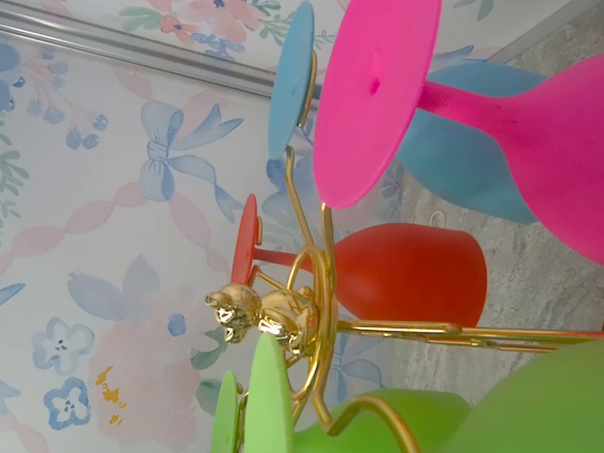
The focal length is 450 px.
What's the depth to the spot at pixel [19, 173]? Measure in inches.
Answer: The camera is 24.0 inches from the spot at pixel [19, 173].
Guess how far the spot at pixel [89, 206] is from the lens. Measure in inches.
Answer: It's about 24.8 inches away.
I need to know which of the spot at pixel [207, 167] and the spot at pixel [547, 221] is farther from the camera.
Answer: The spot at pixel [207, 167] is further away.
distance from camera to the spot at pixel [303, 34]? Measure in inches.
Answer: Roughly 9.2 inches.
Camera-to-spot at pixel [152, 35] range? Measure in inches.
Answer: 25.8 inches from the camera.
Depth estimate for the spot at pixel [116, 385], please. Measure in inches.
Answer: I'd estimate 23.8 inches.
Roughly how far is the spot at pixel [19, 173] from the spot at pixel [89, 206] in the actual scene? Measure in inches.
Answer: That's roughly 3.8 inches.
